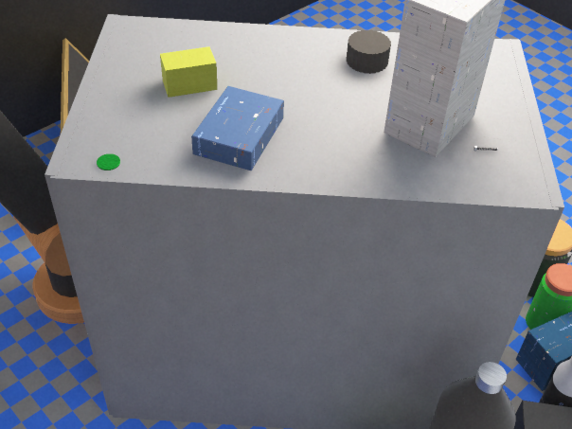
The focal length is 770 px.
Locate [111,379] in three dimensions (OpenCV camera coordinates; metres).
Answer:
(-0.236, 0.222, 1.038)

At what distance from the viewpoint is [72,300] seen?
3.981 ft

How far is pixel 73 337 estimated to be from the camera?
3.959 ft

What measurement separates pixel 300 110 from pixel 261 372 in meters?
0.357

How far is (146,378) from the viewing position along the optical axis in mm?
1032

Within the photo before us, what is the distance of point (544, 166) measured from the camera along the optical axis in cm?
80.9

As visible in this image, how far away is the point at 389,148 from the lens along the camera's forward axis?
0.821 metres

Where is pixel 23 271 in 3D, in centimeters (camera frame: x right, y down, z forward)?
(-44.0, 9.5, 129.6)

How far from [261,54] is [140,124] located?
0.187 m

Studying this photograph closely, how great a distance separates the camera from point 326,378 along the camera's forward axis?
3.307 feet

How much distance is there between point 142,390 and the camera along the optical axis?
1.055m

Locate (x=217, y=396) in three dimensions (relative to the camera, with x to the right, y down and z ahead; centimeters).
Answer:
(-9.4, 25.0, 105.5)

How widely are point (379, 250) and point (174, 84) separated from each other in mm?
290

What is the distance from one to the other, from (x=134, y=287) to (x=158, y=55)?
27.6 cm

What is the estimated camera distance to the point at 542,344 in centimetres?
113.1

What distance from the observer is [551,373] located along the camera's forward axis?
1130mm

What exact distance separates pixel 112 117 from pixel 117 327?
26.8 cm
